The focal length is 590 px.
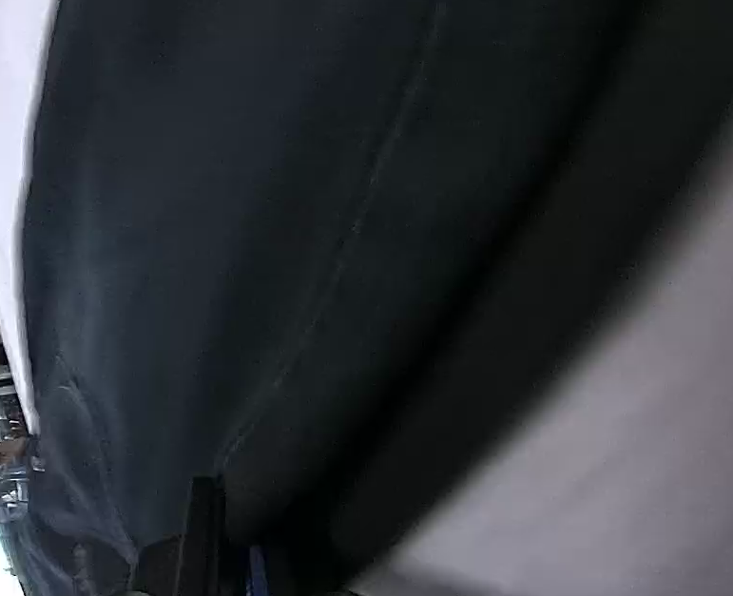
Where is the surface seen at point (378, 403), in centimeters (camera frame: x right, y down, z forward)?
(0.2, 1.8, 10.1)

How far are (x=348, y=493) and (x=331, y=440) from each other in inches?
0.49

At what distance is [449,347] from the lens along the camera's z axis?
0.09 meters

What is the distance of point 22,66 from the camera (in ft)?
1.38

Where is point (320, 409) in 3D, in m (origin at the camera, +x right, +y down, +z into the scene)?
(-0.008, 0.020, 0.104)

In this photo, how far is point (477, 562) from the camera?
96mm

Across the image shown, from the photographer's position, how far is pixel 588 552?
0.274 ft

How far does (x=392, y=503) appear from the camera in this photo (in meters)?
0.10

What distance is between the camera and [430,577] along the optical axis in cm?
10.1

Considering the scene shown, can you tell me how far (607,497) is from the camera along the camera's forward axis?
0.08 meters

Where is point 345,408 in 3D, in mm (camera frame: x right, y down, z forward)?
(-3, 19, 102)

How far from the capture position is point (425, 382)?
9.6cm

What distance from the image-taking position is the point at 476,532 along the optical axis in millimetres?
95
